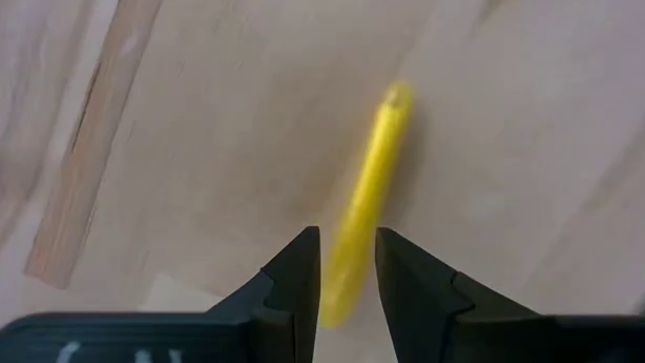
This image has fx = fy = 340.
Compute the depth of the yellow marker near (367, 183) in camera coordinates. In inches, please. 4.9 in.
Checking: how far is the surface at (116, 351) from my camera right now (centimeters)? 3.5 cm.
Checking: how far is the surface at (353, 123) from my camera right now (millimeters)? 121 mm.
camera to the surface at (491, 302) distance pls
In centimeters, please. 6.2 cm.
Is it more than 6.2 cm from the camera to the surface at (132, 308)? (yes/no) Yes.
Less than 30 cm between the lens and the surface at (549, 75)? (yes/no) Yes.
